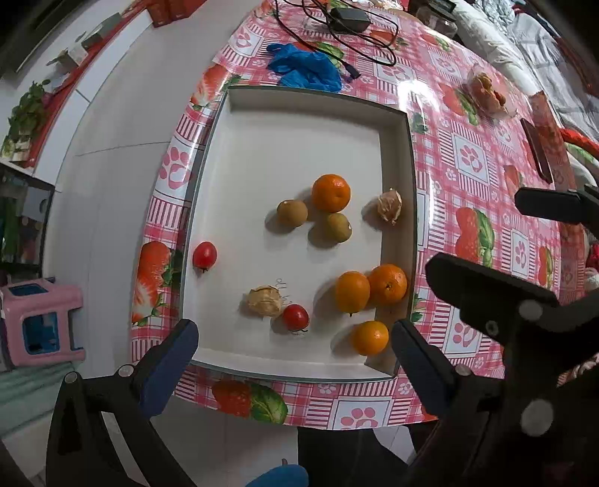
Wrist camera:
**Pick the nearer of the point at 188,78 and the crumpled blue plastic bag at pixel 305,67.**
the crumpled blue plastic bag at pixel 305,67

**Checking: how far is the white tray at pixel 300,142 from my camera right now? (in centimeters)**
22.9 cm

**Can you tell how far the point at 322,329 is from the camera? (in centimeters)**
21.4 cm

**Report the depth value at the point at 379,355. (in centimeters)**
20.9 cm

